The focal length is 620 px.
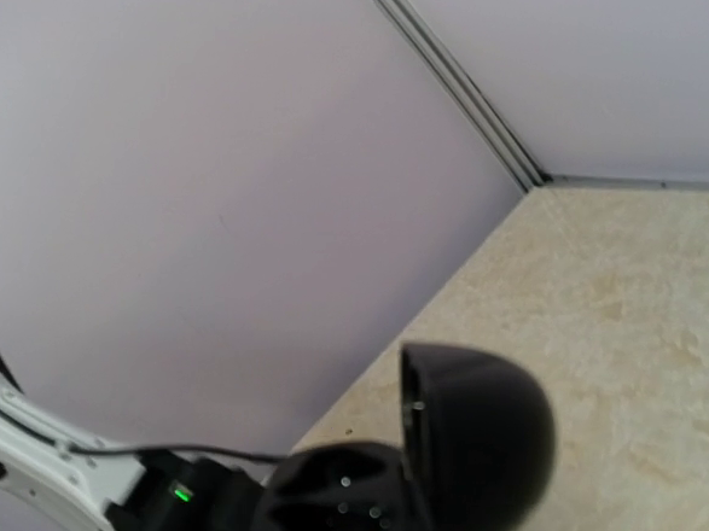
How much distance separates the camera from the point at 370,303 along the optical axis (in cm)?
95.4

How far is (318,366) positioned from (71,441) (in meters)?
0.536

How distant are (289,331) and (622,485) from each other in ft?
1.817

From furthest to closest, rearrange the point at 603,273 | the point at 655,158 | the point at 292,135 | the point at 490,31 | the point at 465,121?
1. the point at 465,121
2. the point at 292,135
3. the point at 490,31
4. the point at 655,158
5. the point at 603,273

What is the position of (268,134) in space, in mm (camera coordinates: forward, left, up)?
(865, 122, 187)

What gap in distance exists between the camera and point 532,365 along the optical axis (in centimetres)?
65.7

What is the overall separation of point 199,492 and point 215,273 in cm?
48.8

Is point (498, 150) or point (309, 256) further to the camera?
point (498, 150)

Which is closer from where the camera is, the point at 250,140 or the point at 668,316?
the point at 668,316

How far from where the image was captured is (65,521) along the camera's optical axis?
53.8 centimetres

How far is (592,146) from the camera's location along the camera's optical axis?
2.752 ft

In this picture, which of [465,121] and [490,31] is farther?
[465,121]

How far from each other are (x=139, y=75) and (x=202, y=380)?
0.438 metres

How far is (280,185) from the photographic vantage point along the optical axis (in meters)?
0.879

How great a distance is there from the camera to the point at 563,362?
0.624 meters

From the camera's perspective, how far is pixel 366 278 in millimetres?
947

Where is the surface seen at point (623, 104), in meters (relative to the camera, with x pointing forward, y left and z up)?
(0.719, -0.335, 0.200)

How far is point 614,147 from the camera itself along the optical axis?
0.799m

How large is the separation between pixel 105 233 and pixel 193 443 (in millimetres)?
332

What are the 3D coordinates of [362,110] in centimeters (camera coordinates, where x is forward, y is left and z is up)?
(91.5, -1.3, 23.4)

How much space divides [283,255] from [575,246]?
407 mm

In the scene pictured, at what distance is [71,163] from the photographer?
768 millimetres

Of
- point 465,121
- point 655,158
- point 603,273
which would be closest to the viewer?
point 603,273
